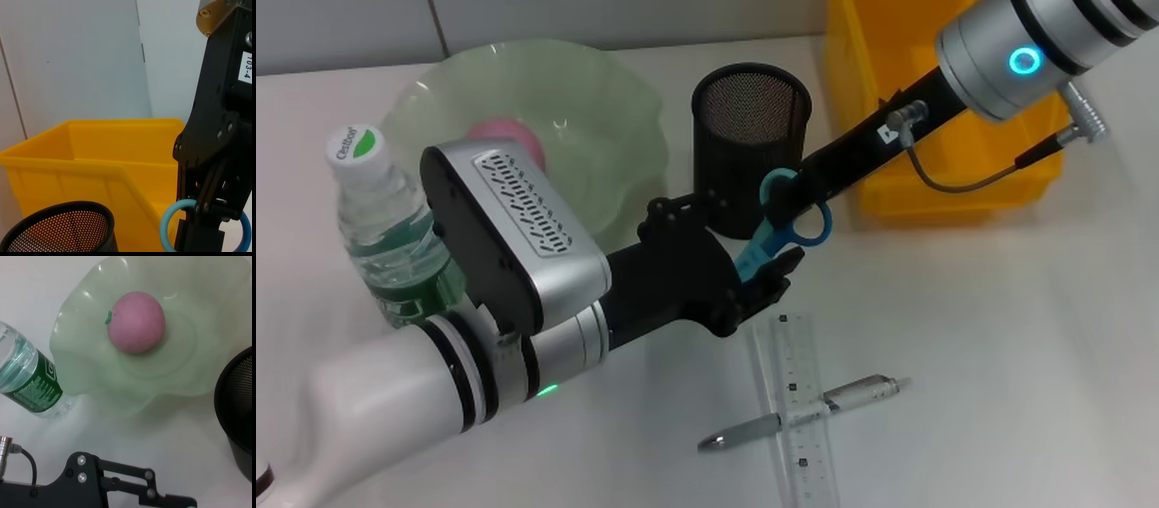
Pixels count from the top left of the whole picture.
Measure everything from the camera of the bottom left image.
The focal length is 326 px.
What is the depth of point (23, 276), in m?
0.56
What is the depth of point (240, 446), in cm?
19.2
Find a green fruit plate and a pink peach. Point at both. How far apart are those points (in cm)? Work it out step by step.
Green fruit plate: pixel (211, 296), depth ~ 35.2 cm
Pink peach: pixel (137, 323), depth ~ 33.5 cm
Gap in the image plane ~ 8.6 cm
Depth gap = 35.2 - 33.5 = 1.7 cm
Straight-line distance = sqrt(gap in the image plane**2 + depth gap**2) = sqrt(8.6**2 + 1.7**2) = 8.8 cm
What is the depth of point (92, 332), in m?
0.40
